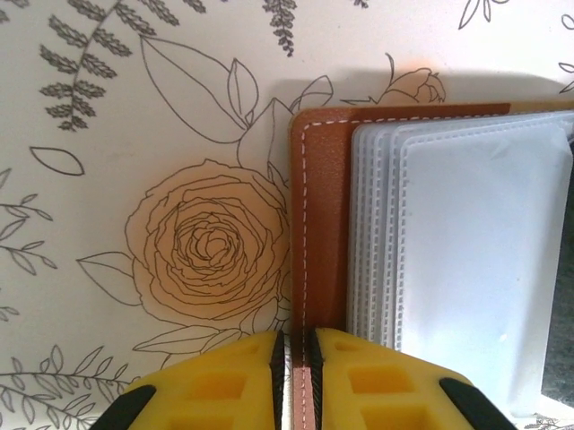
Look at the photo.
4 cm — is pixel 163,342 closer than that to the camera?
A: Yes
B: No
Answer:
B
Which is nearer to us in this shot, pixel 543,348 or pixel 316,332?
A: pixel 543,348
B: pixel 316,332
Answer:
B
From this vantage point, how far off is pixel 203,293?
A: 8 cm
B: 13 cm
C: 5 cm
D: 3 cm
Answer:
A
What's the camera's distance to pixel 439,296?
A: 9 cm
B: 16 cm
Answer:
A
